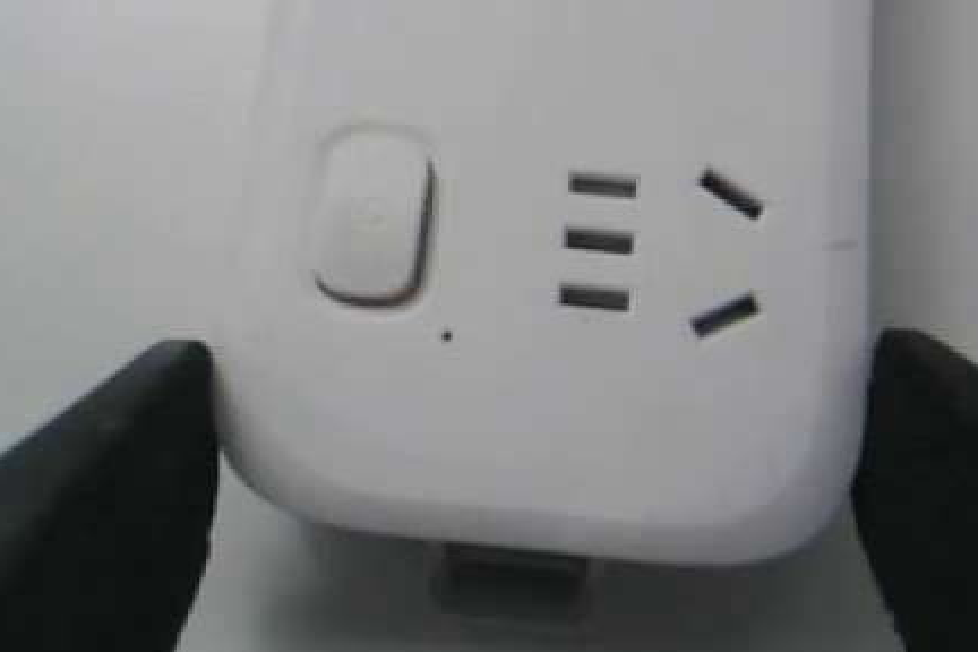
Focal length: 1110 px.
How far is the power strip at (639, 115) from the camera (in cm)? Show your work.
Actual size ≈ 6.0 cm
Edge pixels: (259, 111), (868, 118)
Size in the image = √((868 - 259)² + (118 - 111)²) = 609 px
Distance from the camera = focal length · actual size / size in the image = 1110 · 6.0 / 609 = 10.9 cm
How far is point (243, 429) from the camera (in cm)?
10.1
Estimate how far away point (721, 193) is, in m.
0.107
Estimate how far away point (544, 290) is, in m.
0.102
